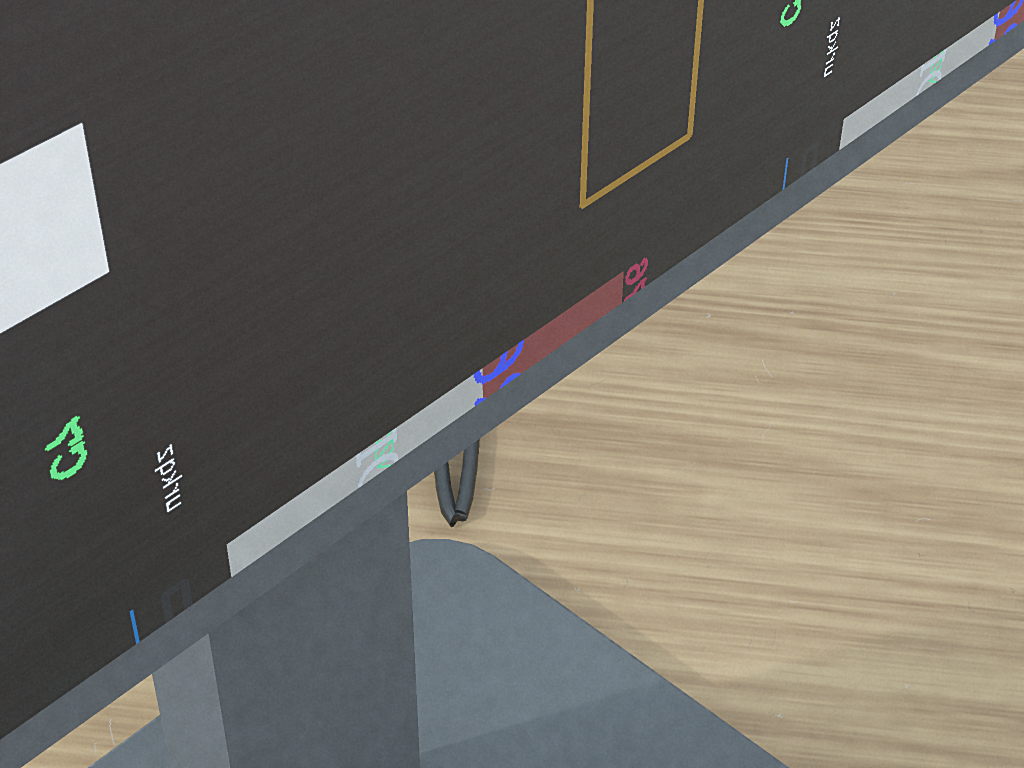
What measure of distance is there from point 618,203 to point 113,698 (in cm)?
14.3

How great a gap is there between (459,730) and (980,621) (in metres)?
0.160

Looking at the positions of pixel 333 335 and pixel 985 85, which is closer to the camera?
pixel 333 335

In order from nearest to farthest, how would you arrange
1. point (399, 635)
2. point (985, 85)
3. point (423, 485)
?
1. point (399, 635)
2. point (423, 485)
3. point (985, 85)

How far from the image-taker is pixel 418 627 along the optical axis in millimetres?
538

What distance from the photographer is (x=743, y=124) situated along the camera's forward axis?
1.361ft

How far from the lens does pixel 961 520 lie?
1.916ft

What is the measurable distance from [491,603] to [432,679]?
0.032 m

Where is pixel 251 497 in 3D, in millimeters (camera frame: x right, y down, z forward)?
(-48, 21, 346)

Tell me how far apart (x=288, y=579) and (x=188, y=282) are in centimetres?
10.0

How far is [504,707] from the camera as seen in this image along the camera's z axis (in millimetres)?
517

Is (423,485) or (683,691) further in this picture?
(423,485)

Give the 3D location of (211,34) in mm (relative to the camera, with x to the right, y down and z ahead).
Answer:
(-45, -53, 282)

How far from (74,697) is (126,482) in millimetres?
46

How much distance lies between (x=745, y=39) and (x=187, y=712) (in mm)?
188

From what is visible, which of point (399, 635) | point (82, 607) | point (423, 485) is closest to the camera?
point (82, 607)

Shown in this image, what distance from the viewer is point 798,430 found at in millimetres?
613

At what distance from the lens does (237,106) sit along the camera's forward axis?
29.3 centimetres

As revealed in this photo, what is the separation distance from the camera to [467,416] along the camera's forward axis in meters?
0.389

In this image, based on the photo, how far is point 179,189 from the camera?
29.3 centimetres

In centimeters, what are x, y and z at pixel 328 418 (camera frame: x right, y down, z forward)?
(-3.4, 0.6, 35.2)

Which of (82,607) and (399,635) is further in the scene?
(399,635)

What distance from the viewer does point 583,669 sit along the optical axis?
527mm
